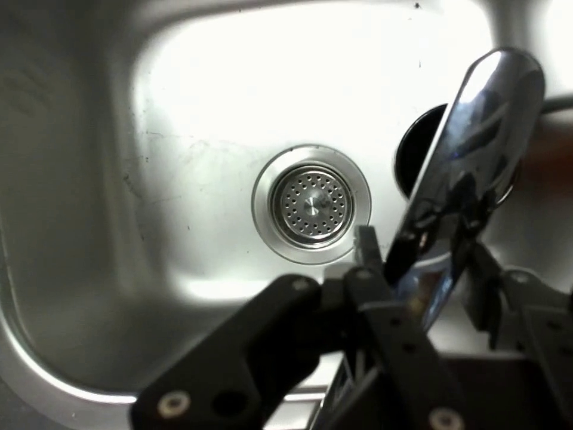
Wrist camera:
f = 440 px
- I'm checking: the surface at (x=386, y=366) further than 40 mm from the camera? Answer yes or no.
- yes
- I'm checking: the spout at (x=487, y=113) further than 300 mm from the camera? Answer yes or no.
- no
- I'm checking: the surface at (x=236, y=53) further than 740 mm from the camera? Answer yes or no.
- no
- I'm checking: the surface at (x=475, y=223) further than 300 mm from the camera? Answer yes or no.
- no
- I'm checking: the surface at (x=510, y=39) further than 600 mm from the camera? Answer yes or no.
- no
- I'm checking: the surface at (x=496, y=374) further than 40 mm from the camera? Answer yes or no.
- yes
